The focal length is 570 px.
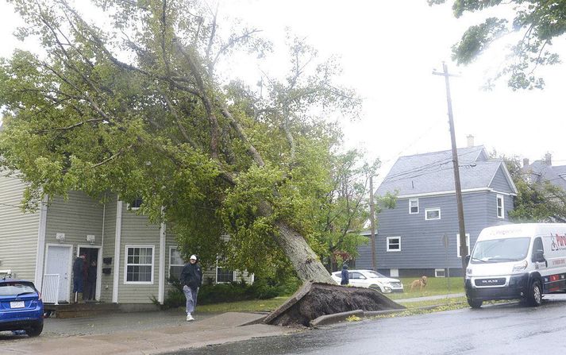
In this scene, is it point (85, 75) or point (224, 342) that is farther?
point (85, 75)

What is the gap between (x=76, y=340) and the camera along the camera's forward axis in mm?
12117

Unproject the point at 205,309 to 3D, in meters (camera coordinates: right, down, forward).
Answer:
(-2.95, 4.99, 21.75)

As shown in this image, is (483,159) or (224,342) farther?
(483,159)

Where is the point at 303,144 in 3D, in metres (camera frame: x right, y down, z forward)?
(0.74, -1.16, 20.52)

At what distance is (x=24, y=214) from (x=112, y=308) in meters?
5.18

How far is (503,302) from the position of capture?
60.8 feet

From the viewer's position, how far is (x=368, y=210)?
3728 centimetres

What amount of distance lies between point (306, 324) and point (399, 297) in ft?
38.3

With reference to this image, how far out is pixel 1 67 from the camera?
58.1ft

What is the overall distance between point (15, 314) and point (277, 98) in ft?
43.1

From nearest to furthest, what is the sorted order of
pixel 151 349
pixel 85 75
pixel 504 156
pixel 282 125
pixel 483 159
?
pixel 151 349 < pixel 85 75 < pixel 282 125 < pixel 483 159 < pixel 504 156

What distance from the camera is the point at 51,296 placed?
72.3ft

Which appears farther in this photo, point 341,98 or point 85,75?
point 341,98

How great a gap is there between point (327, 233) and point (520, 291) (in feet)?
52.7

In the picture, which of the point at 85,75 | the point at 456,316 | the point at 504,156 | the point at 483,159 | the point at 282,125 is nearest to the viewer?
the point at 456,316

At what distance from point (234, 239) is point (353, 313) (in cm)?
557

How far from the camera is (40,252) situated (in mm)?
21984

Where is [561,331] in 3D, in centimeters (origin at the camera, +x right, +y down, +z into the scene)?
(502, 277, 1034)

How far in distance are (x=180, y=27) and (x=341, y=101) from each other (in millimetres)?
7374

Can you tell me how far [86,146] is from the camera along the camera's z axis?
18.3m

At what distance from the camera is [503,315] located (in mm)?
13672

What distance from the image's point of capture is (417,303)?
19.1 m
